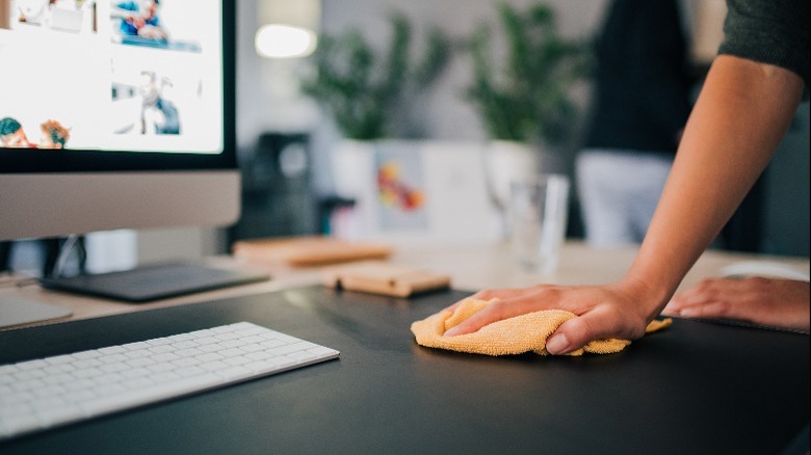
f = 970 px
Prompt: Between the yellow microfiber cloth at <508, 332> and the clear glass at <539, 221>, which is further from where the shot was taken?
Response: the clear glass

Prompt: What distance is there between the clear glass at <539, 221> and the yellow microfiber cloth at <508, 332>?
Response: around 45.7 cm

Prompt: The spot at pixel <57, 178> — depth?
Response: around 93.1 cm

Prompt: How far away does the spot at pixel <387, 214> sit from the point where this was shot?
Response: around 176.8 cm

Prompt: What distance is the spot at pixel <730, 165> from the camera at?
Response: around 91.2 cm

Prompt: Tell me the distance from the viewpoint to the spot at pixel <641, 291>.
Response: around 87.4 cm

